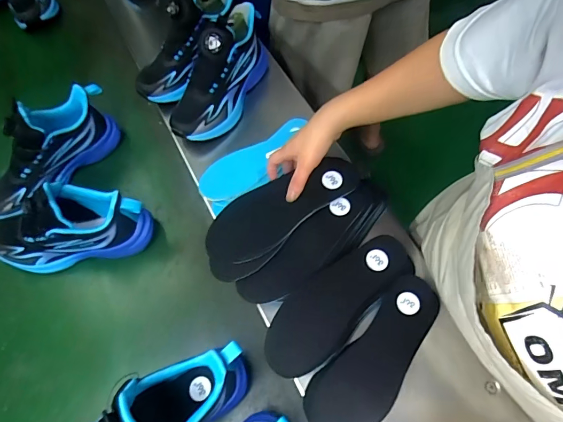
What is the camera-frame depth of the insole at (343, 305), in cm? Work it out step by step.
Opposite edges: (268, 364), (403, 247)
Physical size parallel to the image plane ≈ 22.9 cm
Apparent size = √((403 - 268)² + (364 - 247)²) = 179 px
Focal length ≈ 380 px
Distance = focal length · physical size / apparent size = 380 · 22.9 / 179 = 48.6 cm
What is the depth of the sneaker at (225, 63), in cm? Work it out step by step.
Opposite edges: (251, 3), (199, 141)
Physical size parallel to the image plane ≈ 24.6 cm
Apparent size = √((251 - 199)² + (141 - 3)²) = 147 px
Distance = focal length · physical size / apparent size = 380 · 24.6 / 147 = 63.6 cm
